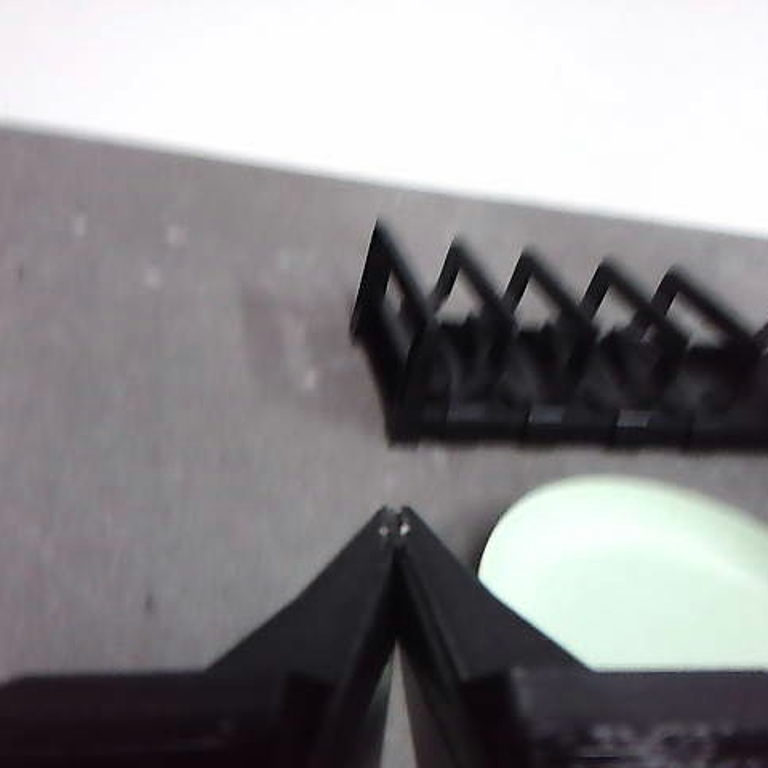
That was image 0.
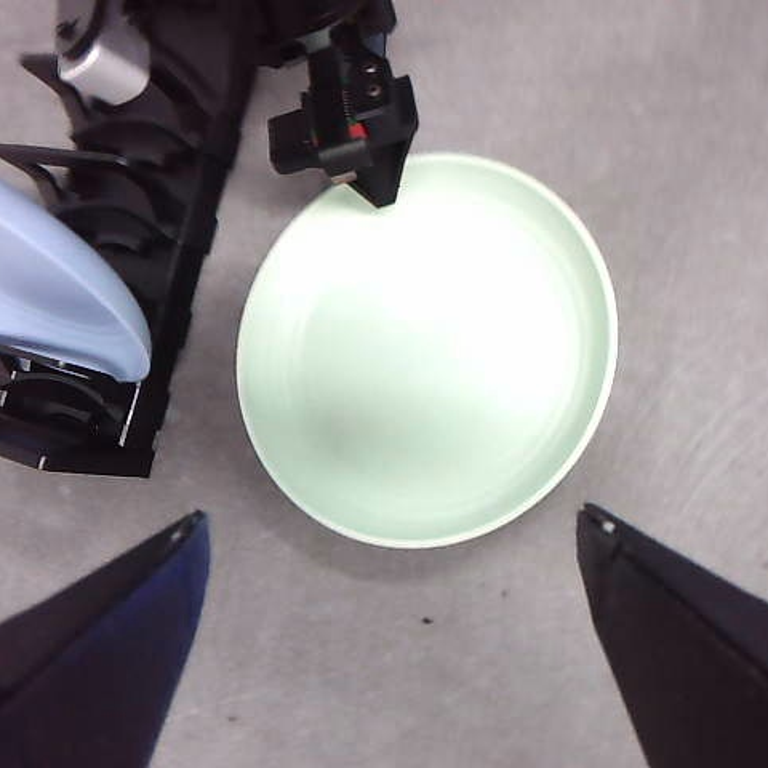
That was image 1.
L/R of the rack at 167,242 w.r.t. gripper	Left
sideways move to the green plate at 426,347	0.017 m to the right
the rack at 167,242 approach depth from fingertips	0.324 m
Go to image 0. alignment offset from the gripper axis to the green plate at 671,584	0.134 m to the right and 0.142 m down
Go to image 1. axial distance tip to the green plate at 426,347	0.252 m
